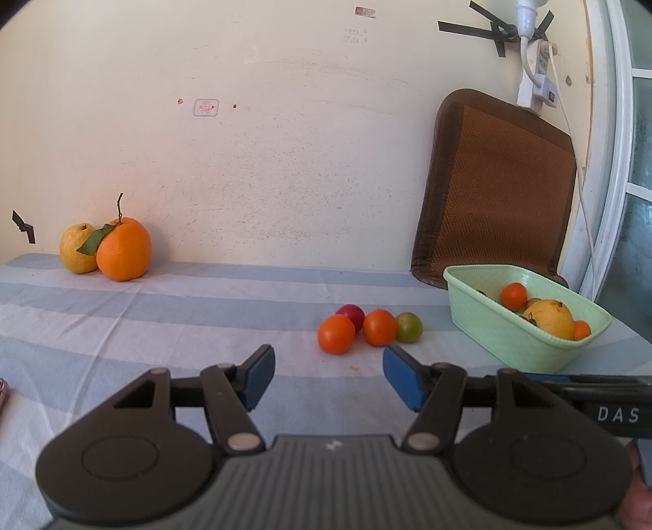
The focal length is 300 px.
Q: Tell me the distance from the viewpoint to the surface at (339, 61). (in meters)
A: 0.329 meters
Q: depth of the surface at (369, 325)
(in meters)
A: 0.247 meters
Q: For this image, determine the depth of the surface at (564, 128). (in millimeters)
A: 415 millimeters
